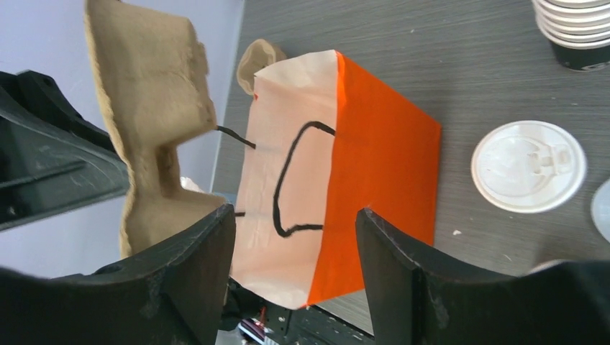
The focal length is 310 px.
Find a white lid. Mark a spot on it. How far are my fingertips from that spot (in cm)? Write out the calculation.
Where the fingertips would meet: at (294, 214), depth ≈ 14.9 cm
White lid: at (528, 167), depth ≈ 28.8 cm
Ahead = object depth − fingertip depth = 28.8 − 14.9 = 13.9 cm
Right of the fingertips ≈ 21.6 cm
Down from the fingertips ≈ -2.7 cm
Straight-line distance = √(ahead² + right² + down²) = √(13.9² + 21.6² + (-2.7)²) = 25.8 cm
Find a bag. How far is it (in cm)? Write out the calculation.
Location: (344, 156)
Edges: (329, 298), (346, 58)
Size in pixels = √((346 − 329)² + (298 − 58)²) = 241 px
Physical size ≈ 20.3 cm
Distance from the camera = focal length × physical size ÷ size in pixels = 310 × 20.3 ÷ 241 = 26.1 cm
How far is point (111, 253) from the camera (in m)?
0.720
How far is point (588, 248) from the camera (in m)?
0.341
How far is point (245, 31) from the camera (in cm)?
79.2
